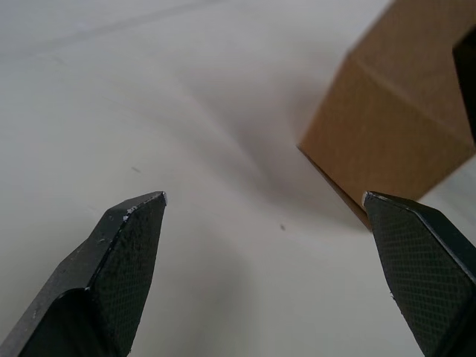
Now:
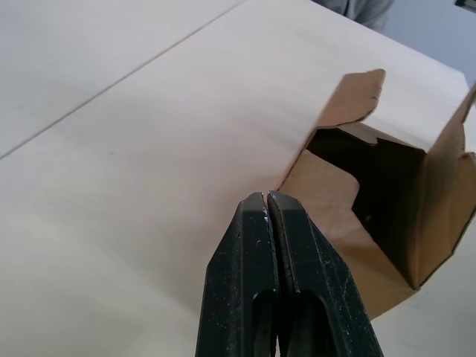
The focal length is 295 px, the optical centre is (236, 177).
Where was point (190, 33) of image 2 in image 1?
out of view
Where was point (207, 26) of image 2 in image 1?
out of view
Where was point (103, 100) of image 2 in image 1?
[233, 15]
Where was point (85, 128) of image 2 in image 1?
[216, 31]
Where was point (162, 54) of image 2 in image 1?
out of view
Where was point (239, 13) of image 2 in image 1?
out of view
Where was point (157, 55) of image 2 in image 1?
out of view
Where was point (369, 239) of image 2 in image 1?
on the gripper
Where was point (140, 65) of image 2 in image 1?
out of view
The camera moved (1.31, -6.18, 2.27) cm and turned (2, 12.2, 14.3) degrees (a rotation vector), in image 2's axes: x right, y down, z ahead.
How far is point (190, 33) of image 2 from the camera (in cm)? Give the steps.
Same point in image 1: out of view, so can't triangulate
Depth: about 32.9 cm
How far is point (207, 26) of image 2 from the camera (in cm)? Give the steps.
Same point in image 1: out of view, so can't triangulate
Depth: about 33.9 cm
